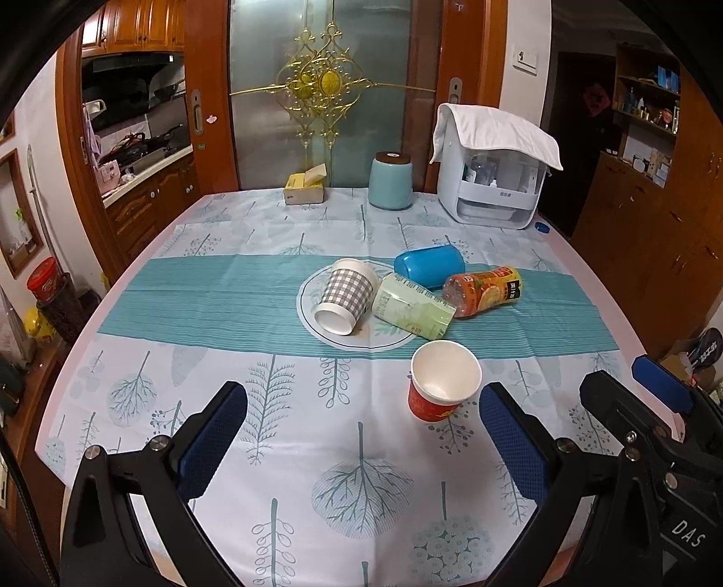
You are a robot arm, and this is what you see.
I'd like to know the distance between the surface at (413, 369) and the surface at (286, 538). Give it in centimetres.
21.0
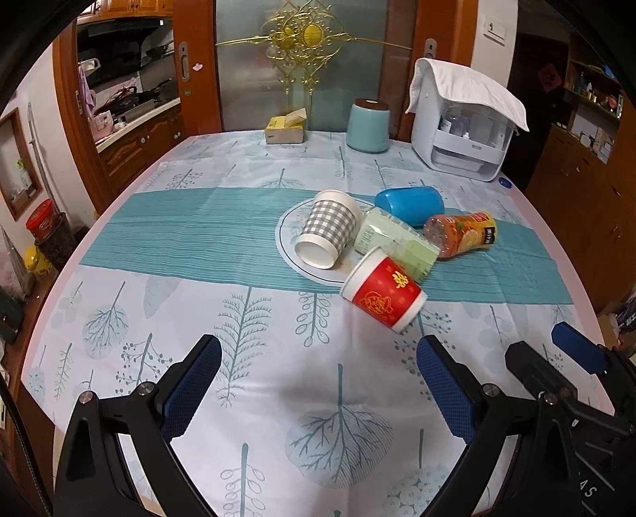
I'd like to know the distance between the surface at (287, 236) and the surface at (501, 205). Give it in centimetres.
54.4
